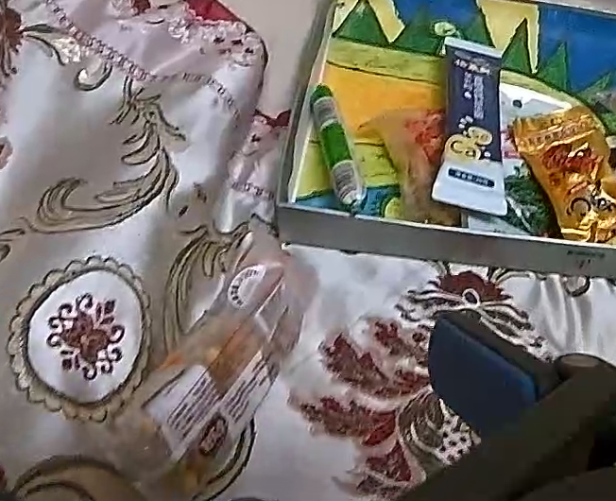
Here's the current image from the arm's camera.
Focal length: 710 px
distance from camera to the surface at [114, 290] = 0.31 metres
the surface at [73, 322] distance from viewpoint = 0.29 metres
the surface at [179, 221] → the surface at [326, 196] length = 0.12 metres
